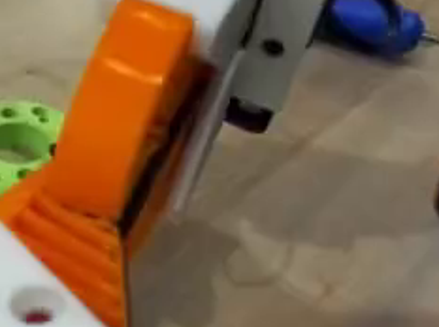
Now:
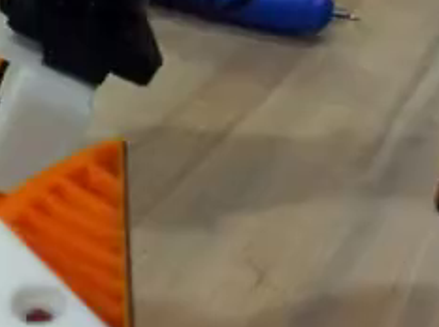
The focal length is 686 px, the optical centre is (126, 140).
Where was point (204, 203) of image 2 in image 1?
[276, 211]
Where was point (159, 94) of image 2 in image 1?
hidden
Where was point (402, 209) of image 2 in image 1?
out of view
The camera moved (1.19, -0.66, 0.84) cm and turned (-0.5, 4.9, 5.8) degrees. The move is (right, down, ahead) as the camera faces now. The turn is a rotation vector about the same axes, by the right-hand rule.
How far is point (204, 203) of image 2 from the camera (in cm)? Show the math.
Same point in image 1: (276, 211)
Lens distortion: small
Without the rotation = (276, 211) rotated by (0.5, -4.9, -5.8) degrees = (221, 192)
Parallax in x = 221 - 204 = 17 px
Pixels from centre = 221 - 126 = 95 px
Depth = (focal length * move right - pixels from centre * move ahead) / parallax = (686 * 1.19 - 95 * 0.84) / 17 = (816.34 - 79.8) / 17 = 736.54 / 17 = 43.3 cm
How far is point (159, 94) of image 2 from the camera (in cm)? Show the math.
Same point in image 1: hidden, so can't triangulate
Depth by eye ~ 51.4 cm
